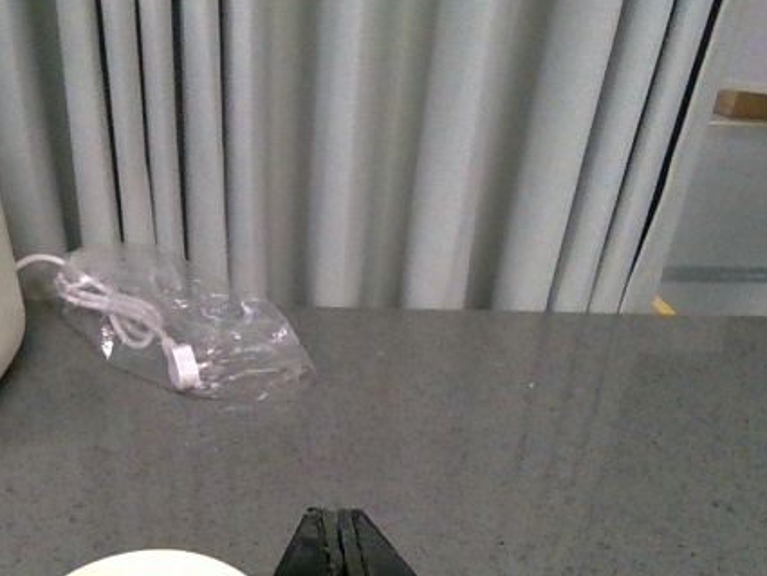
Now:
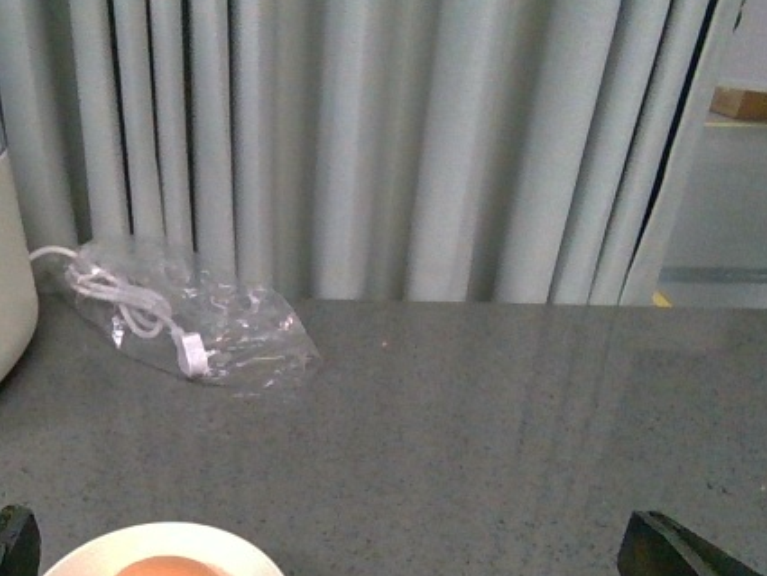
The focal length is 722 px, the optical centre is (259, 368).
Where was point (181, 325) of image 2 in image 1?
[172, 336]
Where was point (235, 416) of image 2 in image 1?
[227, 430]
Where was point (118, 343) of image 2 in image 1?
[107, 354]
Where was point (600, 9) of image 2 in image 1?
[601, 11]
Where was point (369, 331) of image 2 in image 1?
[364, 340]
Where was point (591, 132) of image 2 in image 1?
[591, 137]
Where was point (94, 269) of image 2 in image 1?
[83, 278]
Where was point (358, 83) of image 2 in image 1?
[353, 87]
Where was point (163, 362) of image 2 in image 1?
[153, 374]
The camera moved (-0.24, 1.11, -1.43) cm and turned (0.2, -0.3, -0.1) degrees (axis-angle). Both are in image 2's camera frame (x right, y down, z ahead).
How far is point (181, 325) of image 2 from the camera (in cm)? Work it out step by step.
Match in image 1: (172, 336)
Lens distortion: small
Without the rotation = (172, 336) rotated by (-0.2, 0.3, 0.1) degrees = (176, 338)
Parallax in y = 338 - 325 = 13 px
Pixels from centre = 338 - 368 = -30 px
Depth = (focal length · move down - pixels from centre · move ahead) / parallax = (722 · 1.11 - (-30) · (-1.43)) / 13 = (801.42 - 42.9) / 13 = 758.52 / 13 = 58.3 cm
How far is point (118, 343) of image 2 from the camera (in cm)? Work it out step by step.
Match in image 1: (107, 354)
Lens distortion: small
Without the rotation = (107, 354) rotated by (-0.2, 0.3, 0.1) degrees = (111, 356)
Parallax in y = 356 - 343 = 13 px
Pixels from centre = 356 - 368 = -12 px
Depth = (focal length · move down - pixels from centre · move ahead) / parallax = (722 · 1.11 - (-12) · (-1.43)) / 13 = (801.42 - 17.16) / 13 = 784.26 / 13 = 60.3 cm
